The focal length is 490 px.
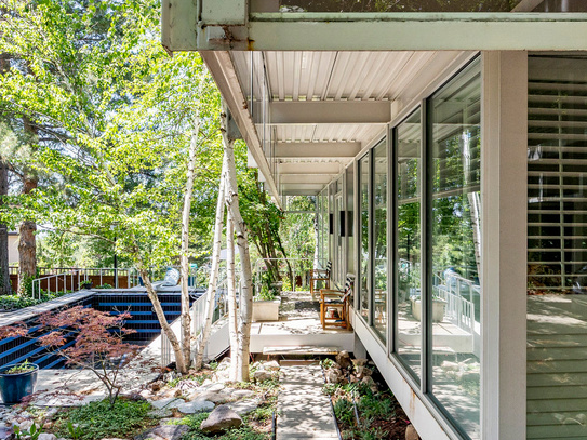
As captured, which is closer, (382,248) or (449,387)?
(449,387)

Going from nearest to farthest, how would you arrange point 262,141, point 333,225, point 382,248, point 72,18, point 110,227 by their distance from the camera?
1. point 262,141
2. point 382,248
3. point 110,227
4. point 72,18
5. point 333,225

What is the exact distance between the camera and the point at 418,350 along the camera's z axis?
4137 mm

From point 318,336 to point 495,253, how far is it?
18.1ft

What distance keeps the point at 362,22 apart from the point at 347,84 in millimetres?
3042

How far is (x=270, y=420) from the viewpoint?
5.32 meters

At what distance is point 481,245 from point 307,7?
1659 mm

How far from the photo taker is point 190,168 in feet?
23.9

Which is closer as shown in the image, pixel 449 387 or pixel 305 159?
pixel 449 387

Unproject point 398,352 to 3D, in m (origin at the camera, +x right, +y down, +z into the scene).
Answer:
(1.03, 1.32, 4.96)

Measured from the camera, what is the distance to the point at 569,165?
267 centimetres

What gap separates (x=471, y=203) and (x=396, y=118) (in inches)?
86.2

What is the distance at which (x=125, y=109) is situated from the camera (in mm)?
7000

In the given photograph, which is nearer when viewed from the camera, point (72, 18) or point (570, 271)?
point (570, 271)

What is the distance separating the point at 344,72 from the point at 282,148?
3.18m

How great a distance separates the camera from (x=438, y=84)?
358 centimetres

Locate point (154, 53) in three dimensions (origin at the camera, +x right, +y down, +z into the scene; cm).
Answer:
(-197, -235, 683)

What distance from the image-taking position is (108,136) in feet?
22.8

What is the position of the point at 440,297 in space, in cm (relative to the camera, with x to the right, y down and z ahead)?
(105, 56, 358)

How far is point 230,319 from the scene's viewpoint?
6.67m

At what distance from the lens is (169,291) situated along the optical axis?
15.9 m

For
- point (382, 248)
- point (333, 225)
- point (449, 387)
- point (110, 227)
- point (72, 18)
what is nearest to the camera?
point (449, 387)

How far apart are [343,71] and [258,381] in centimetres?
436
